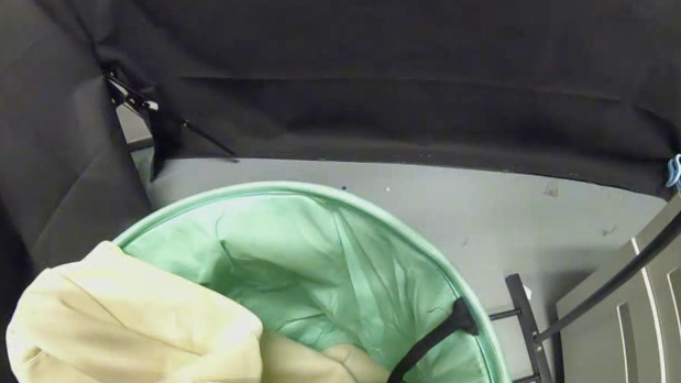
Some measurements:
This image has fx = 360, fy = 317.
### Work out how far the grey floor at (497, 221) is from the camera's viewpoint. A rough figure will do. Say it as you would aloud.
eighty-six centimetres

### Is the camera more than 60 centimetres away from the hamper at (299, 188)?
no

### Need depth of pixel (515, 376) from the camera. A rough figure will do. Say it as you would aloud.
sixty centimetres

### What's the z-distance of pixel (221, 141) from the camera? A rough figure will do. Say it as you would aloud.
one hundred one centimetres

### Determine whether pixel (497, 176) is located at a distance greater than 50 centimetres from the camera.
yes

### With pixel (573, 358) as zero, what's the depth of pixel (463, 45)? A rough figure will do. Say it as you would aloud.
nineteen centimetres

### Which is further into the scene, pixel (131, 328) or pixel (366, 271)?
pixel (366, 271)

